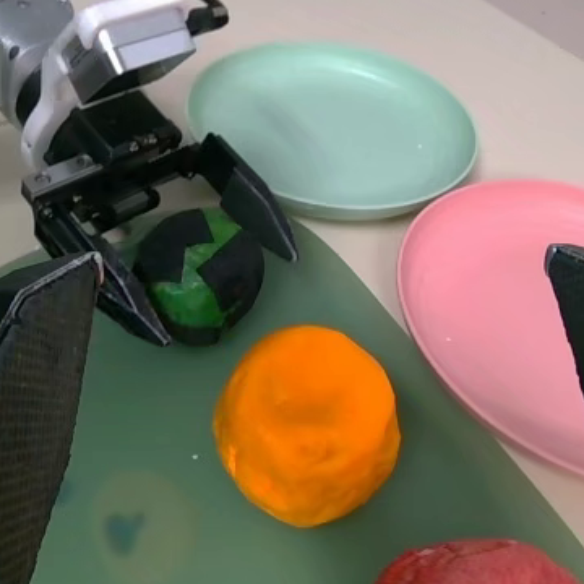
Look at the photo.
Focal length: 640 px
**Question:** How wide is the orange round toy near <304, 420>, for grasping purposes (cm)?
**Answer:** About 6.7 centimeters across.

